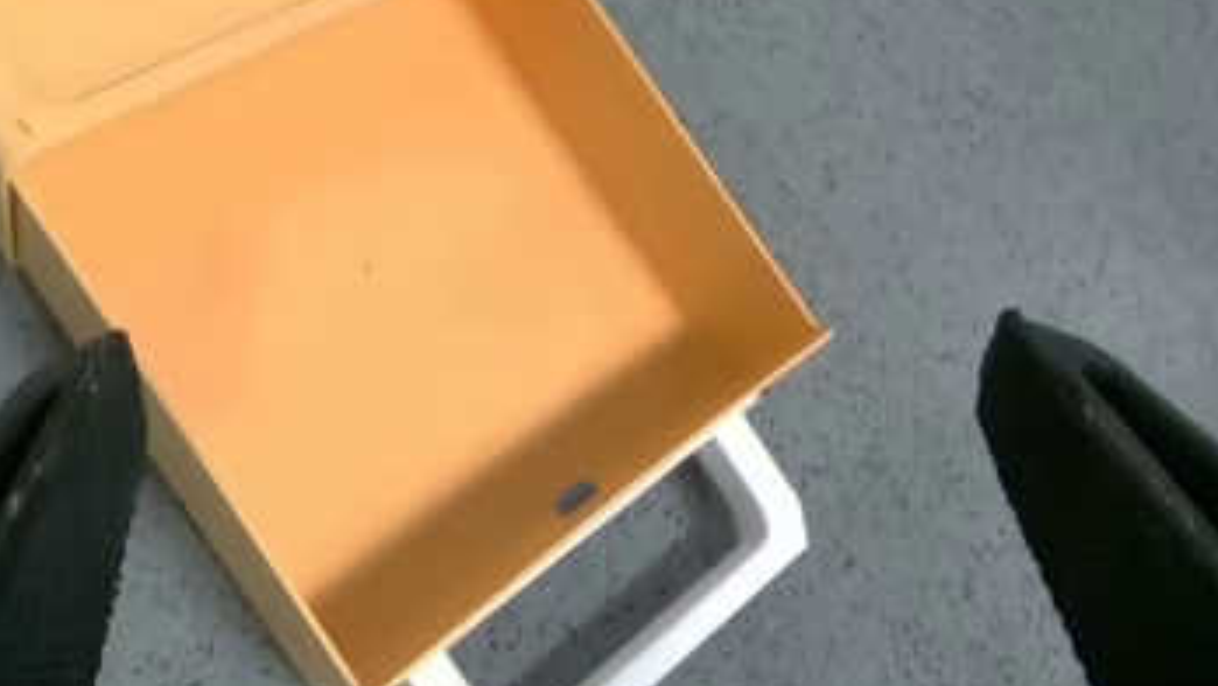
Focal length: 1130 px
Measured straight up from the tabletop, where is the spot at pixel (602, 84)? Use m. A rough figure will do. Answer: 0.04
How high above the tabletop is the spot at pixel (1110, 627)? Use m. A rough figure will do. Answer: 0.28
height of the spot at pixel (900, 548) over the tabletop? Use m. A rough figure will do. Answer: 0.00
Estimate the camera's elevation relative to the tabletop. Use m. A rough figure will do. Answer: 0.36
